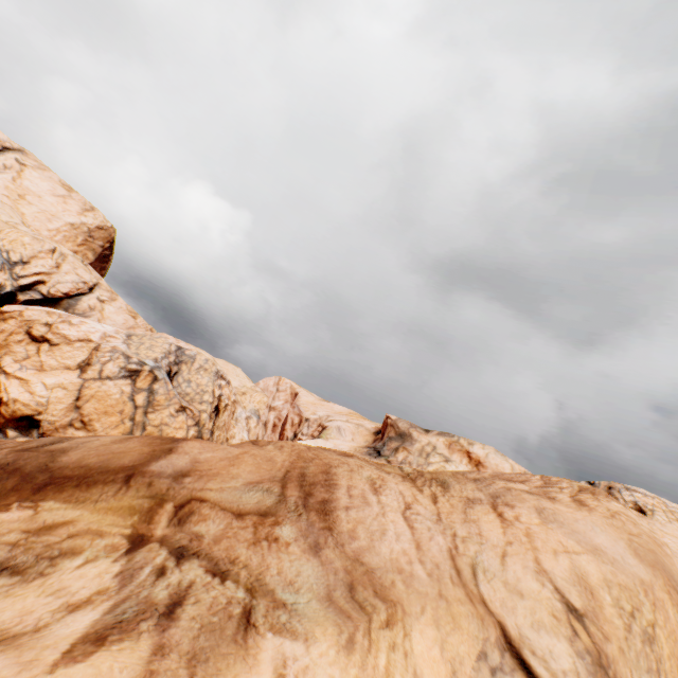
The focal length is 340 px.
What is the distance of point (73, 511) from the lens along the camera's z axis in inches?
176

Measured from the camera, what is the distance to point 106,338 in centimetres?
3081

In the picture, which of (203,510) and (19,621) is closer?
(19,621)

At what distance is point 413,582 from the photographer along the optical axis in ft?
14.0

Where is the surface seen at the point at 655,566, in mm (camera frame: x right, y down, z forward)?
(5812, 4176, 6230)

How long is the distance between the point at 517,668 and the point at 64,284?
3877cm

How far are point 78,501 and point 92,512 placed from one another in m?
0.28

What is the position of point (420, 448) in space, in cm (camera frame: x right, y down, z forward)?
(826, 1117, 3453)

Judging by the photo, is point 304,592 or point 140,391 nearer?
point 304,592

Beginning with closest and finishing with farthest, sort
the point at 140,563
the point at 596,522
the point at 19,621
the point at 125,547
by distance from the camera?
1. the point at 19,621
2. the point at 140,563
3. the point at 125,547
4. the point at 596,522

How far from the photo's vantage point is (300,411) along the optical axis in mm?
45594

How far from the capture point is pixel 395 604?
372 cm

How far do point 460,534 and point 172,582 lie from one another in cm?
505

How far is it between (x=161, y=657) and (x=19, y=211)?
67519mm

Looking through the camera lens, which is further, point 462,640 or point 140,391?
point 140,391

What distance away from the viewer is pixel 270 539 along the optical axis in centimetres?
445

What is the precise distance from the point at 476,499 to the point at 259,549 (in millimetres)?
5723

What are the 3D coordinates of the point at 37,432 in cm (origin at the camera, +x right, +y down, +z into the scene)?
(-2207, 687, 2483)

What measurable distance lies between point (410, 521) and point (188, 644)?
430cm

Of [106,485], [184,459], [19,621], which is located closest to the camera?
[19,621]

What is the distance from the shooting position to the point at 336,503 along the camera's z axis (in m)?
5.78

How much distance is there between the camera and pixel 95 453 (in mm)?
5262

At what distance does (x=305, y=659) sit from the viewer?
2658 mm
